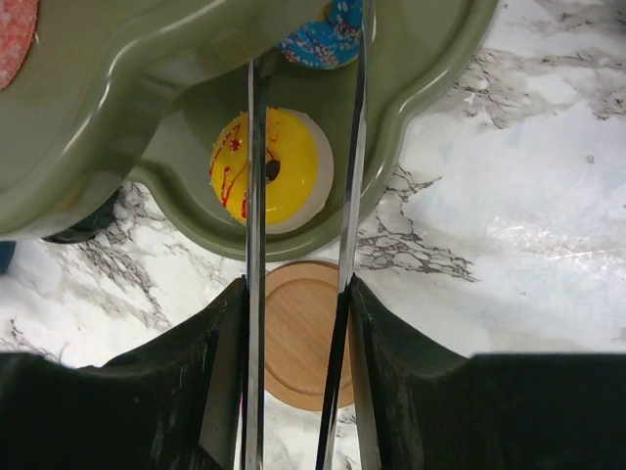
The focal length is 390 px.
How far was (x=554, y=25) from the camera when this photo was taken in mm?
190

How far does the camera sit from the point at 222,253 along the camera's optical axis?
0.764ft

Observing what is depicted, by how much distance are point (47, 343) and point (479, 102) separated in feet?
1.121

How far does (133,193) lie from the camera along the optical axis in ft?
0.859

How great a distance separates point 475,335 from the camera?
0.681 ft

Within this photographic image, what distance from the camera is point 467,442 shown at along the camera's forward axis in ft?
0.122

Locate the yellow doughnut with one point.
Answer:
(269, 171)

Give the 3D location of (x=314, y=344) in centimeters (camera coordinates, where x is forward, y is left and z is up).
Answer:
(22.6, 0.1, -6.3)

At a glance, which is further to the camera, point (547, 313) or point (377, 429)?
point (547, 313)

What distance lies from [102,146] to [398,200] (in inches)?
6.18

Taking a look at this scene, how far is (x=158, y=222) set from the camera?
10.15 inches

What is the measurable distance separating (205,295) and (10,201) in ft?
0.519

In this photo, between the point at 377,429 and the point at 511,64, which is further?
the point at 511,64

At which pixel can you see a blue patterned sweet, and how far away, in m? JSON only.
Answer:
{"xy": [327, 44], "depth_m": 0.178}

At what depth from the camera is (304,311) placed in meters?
0.226

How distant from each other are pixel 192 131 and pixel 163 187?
0.039m

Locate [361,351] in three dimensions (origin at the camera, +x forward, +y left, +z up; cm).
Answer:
(9.1, -1.1, -2.7)

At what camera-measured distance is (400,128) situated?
0.200m

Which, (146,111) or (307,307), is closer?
(146,111)
